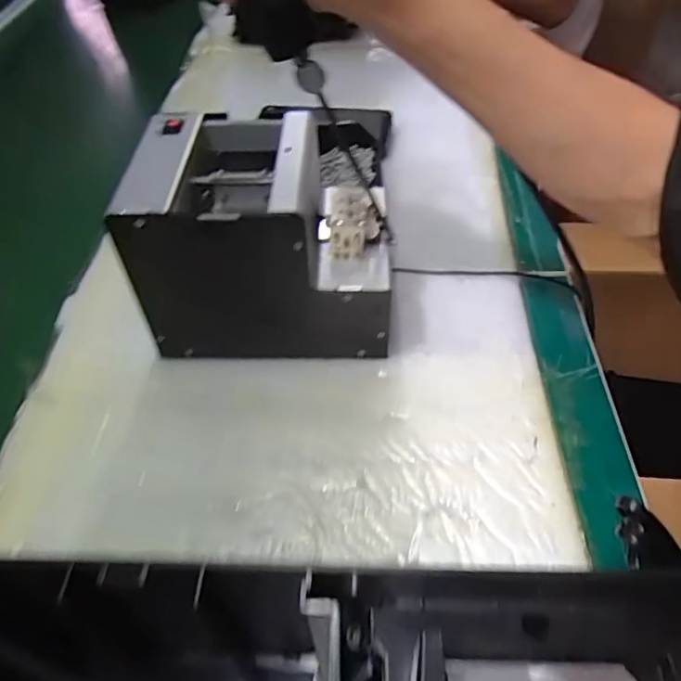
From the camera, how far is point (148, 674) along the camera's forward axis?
0.284m

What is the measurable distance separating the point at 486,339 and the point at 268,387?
6.98 inches

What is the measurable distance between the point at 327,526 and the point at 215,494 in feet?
0.259

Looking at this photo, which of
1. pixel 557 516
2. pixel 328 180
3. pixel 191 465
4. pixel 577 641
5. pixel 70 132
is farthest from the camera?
pixel 70 132

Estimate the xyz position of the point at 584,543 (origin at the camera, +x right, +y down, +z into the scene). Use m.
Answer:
(0.149, 0.123, 0.342)

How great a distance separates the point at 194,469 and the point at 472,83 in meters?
0.297

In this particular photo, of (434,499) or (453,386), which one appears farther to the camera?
(453,386)

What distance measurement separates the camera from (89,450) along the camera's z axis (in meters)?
0.394

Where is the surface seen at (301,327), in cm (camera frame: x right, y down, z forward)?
(-3.0, -1.1, 44.0)

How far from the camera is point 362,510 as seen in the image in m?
0.358

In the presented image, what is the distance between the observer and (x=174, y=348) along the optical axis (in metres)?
0.439

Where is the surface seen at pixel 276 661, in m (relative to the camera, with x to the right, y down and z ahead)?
(-0.033, 0.164, 0.288)

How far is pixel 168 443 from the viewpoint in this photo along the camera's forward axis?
0.399 meters

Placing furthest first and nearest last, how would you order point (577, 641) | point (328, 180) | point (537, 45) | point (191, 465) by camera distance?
point (328, 180) → point (191, 465) → point (537, 45) → point (577, 641)

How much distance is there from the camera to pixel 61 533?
13.68 inches

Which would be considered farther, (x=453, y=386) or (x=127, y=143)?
(x=127, y=143)

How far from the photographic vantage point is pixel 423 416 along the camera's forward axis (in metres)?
0.409

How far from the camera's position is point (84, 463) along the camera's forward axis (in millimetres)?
387

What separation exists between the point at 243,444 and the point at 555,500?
212 mm

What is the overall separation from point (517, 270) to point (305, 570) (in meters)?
0.373

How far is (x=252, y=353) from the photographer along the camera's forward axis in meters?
0.446

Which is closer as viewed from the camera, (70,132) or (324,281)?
(324,281)

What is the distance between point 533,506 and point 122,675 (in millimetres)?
250
